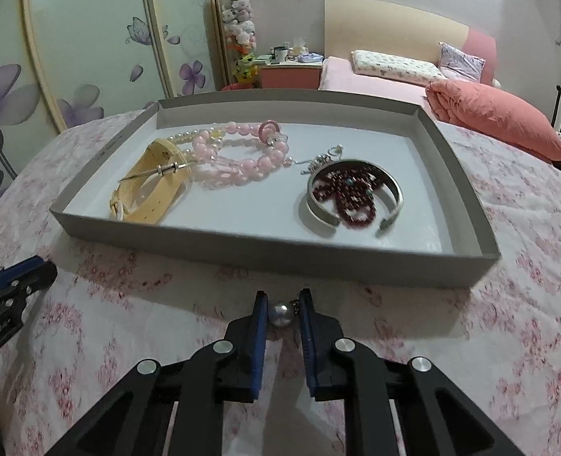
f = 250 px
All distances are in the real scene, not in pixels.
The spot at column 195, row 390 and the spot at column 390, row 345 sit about 9 cm from each other.
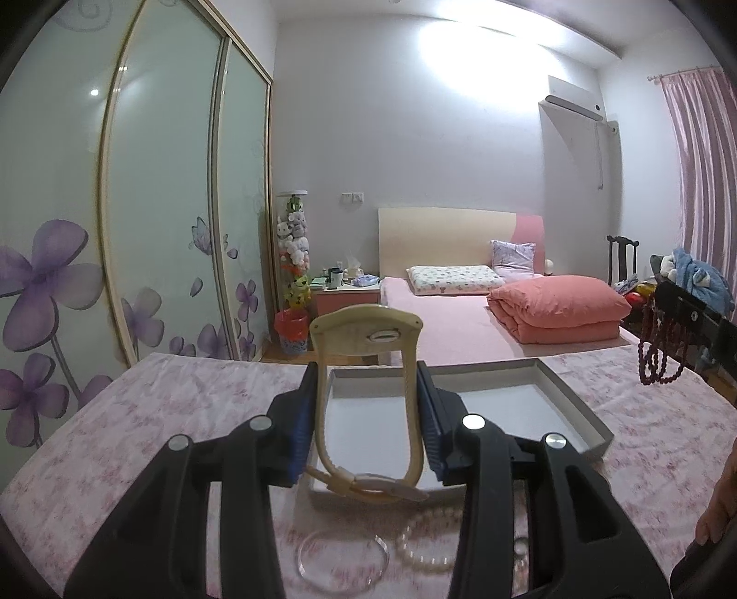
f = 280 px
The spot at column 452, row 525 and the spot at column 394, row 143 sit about 233 cm from each other.
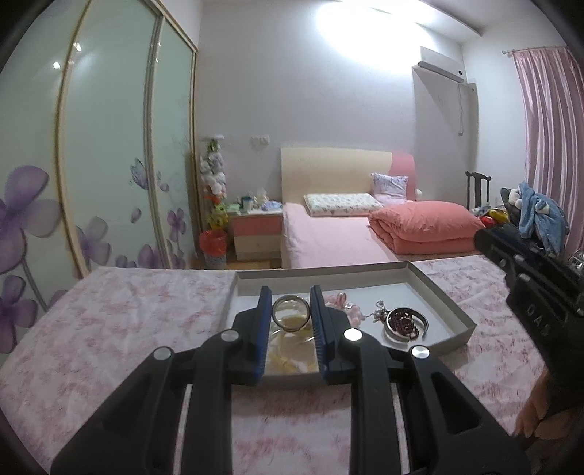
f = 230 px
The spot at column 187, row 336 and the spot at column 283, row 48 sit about 254 cm from each other.
